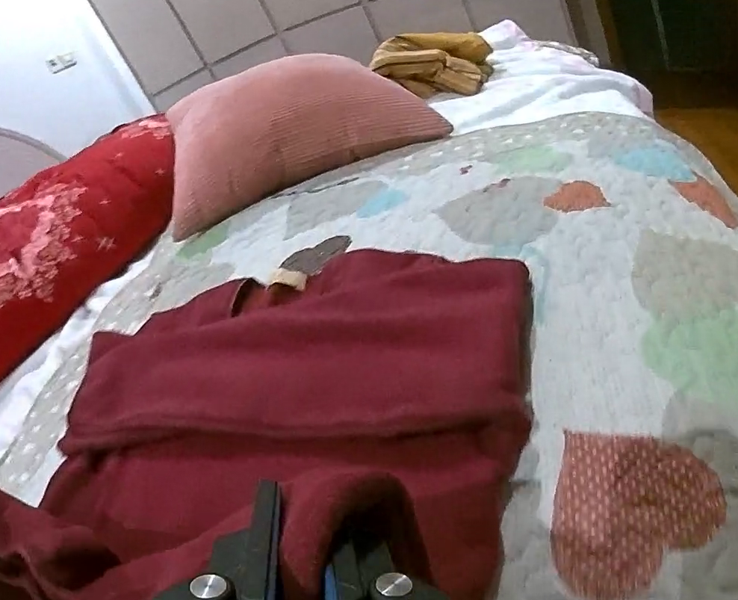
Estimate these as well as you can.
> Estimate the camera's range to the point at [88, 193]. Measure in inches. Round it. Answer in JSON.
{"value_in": 26}
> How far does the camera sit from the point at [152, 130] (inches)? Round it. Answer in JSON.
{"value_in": 32}
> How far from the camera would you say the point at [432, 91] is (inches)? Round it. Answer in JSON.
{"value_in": 33}
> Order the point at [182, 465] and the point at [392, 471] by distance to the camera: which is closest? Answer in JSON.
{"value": "point at [392, 471]"}
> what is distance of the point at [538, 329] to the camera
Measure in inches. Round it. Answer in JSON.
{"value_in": 11}
